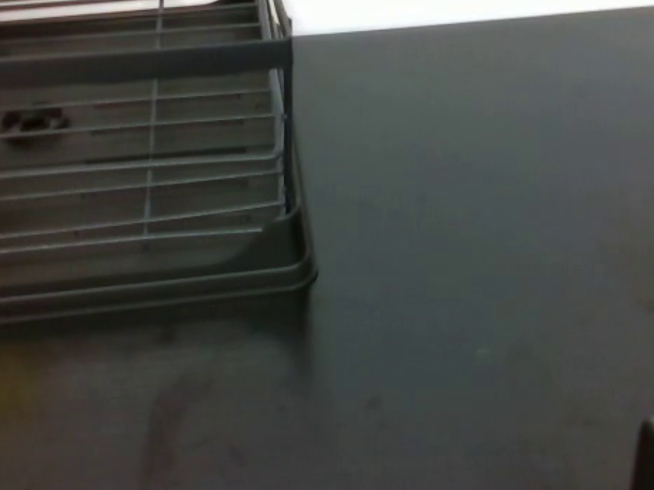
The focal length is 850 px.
Seen from the camera, point (x=41, y=4) lies at a depth of 61 centimeters.
Measured point to point, point (x=319, y=230) and point (x=96, y=31) are 26 centimeters apart.
From the camera, point (x=91, y=31) is more distant than point (x=471, y=350) by 22 centimeters.
Comparing how far point (x=437, y=442) and point (x=319, y=230) are from the camera, the nearer is point (x=437, y=442).
